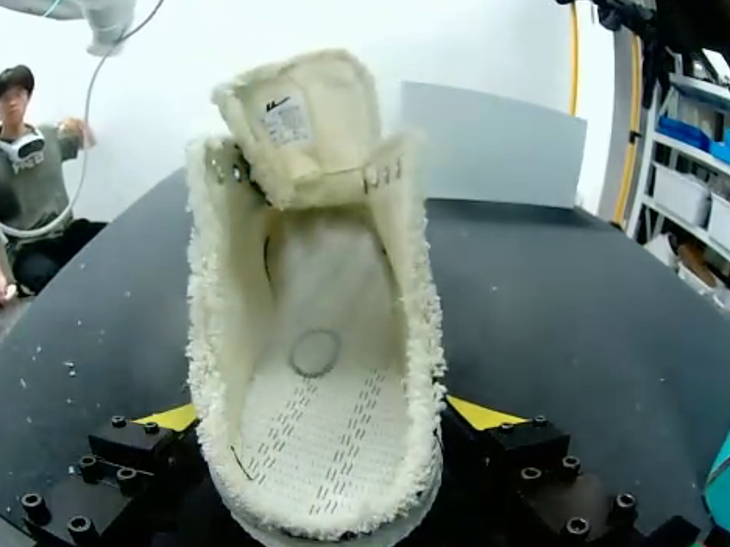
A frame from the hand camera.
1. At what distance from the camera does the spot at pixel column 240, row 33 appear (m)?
Close to 1.071m.
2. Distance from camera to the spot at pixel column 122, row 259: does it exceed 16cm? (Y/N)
Y.
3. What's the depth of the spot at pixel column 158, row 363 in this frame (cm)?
13.8cm.
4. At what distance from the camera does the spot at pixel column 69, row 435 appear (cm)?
Looks like 8.8cm.
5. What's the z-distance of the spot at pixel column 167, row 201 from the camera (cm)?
It's roughly 38.4cm from the lens.
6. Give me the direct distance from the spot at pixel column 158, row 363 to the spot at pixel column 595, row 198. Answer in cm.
Somewhere around 232.7cm.
